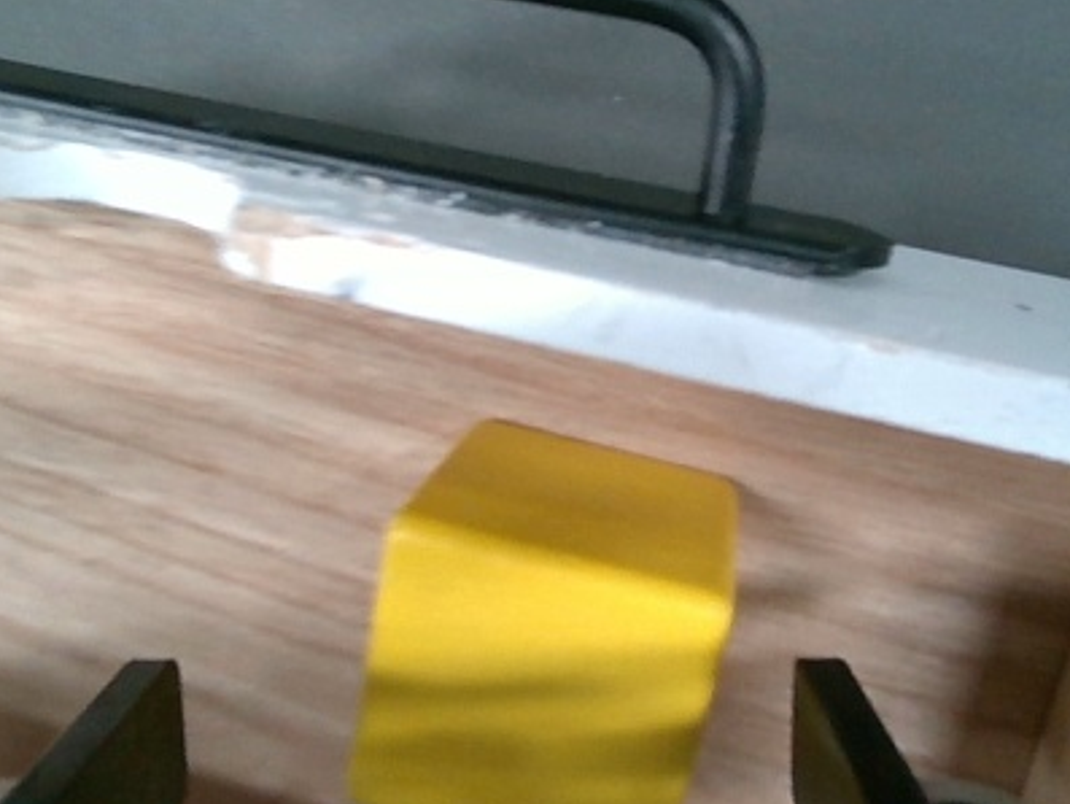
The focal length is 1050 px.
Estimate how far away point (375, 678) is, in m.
0.156
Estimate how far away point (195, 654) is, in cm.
21.3
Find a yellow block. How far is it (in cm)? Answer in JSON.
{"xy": [556, 592], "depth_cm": 14.6}
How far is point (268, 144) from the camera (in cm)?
14.4
